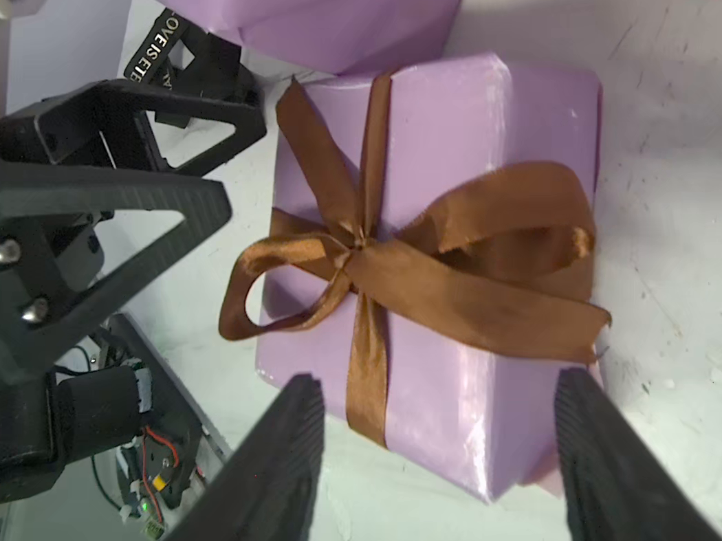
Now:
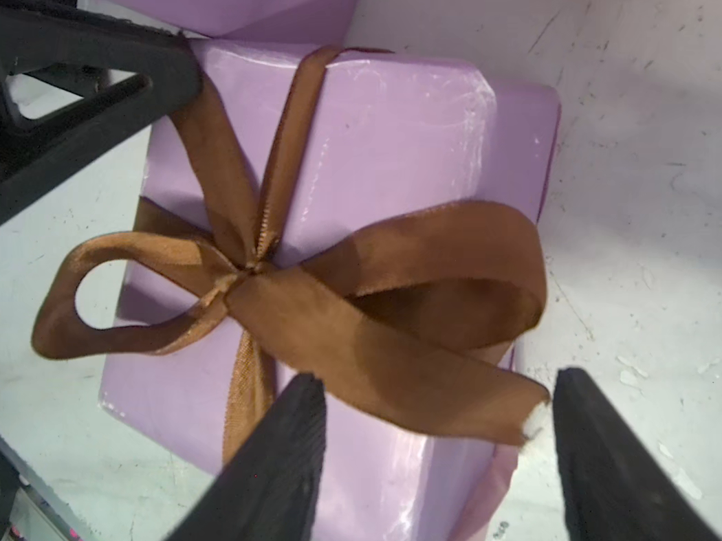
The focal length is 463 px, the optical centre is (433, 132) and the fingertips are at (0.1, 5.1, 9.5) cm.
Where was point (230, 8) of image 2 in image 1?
[344, 50]
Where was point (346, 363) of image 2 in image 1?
[442, 307]
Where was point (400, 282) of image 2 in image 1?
[473, 237]
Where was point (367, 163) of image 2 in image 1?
[427, 146]
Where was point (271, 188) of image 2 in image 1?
[367, 181]
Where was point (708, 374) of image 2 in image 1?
out of view
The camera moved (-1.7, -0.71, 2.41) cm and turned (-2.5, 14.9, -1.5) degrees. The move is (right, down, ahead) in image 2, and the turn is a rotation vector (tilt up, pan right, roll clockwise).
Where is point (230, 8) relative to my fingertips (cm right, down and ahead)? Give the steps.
In image 1: (344, 50)
Lens distortion: small, but non-square pixels can throw off triangulation
Depth ≈ 16.6 cm
Right of the camera ≈ -7.3 cm
Down from the camera ≈ -4.2 cm
From the fingertips = (right, down, depth) - fingertips = (-7.3, -4.2, 16.6) - (0.1, 5.1, 9.5) = (-7.4, -9.3, 7.1) cm
Between the fingers? no
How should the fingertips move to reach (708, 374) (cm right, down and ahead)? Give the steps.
In image 1: out of view, so can't triangulate
Depth ≈ 16.5 cm
Right of the camera ≈ 9.9 cm
Down from the camera ≈ 8.1 cm
From the fingertips = (right, down, depth) - fingertips = (9.9, 8.1, 16.5) - (0.1, 5.1, 9.5) = (9.8, 3.0, 7.0) cm
Between the fingers? no
